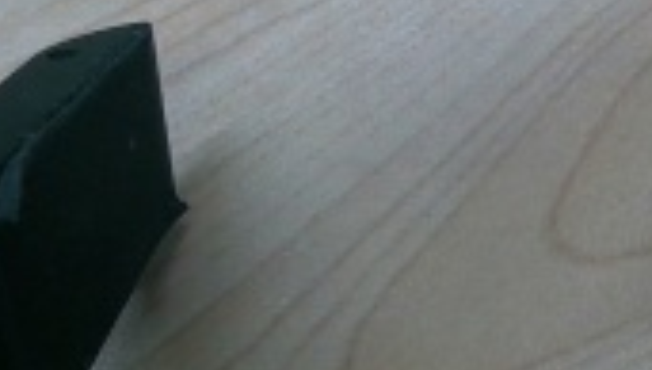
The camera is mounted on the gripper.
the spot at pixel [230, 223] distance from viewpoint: 10.5 cm
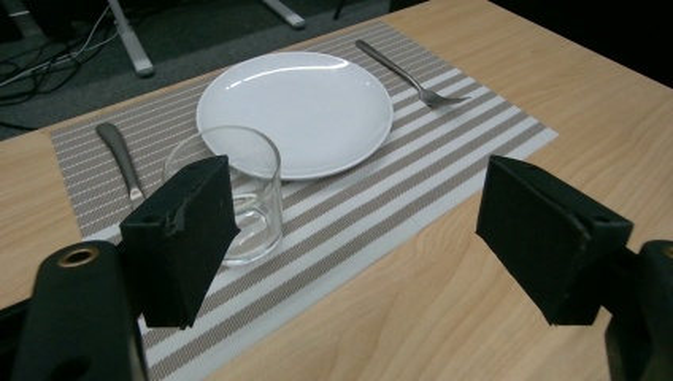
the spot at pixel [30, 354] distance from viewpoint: 4.8 cm
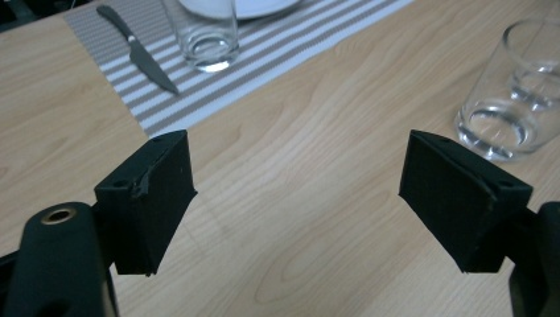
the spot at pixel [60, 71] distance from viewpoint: 32.4 cm
